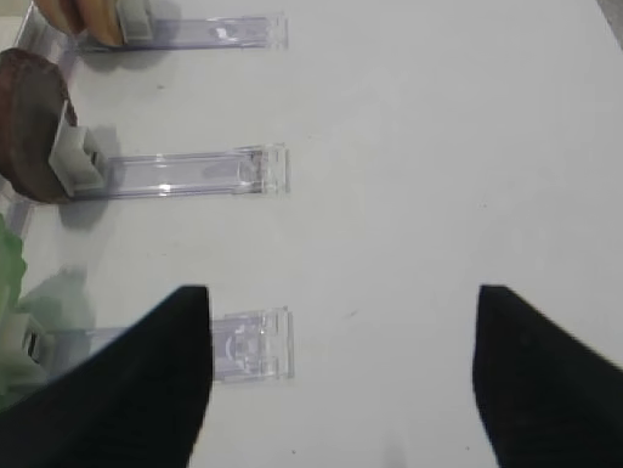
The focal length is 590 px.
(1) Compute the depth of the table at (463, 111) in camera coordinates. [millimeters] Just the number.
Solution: 415
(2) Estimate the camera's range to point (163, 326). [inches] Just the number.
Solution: 3.9
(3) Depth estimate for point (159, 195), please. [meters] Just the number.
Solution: 0.367
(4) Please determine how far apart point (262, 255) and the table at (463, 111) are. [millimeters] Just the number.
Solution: 184
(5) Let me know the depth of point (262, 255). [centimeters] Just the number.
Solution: 34.3
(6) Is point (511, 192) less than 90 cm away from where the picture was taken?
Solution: yes
